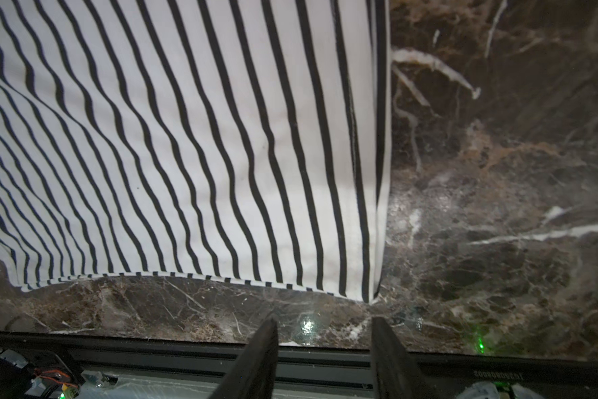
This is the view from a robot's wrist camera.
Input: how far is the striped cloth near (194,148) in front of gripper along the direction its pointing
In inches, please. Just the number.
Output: 3.8
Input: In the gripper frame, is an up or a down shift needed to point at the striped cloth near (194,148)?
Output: up
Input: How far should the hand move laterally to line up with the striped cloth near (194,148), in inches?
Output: 3.7 to the left
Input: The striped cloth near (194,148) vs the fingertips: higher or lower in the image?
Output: higher
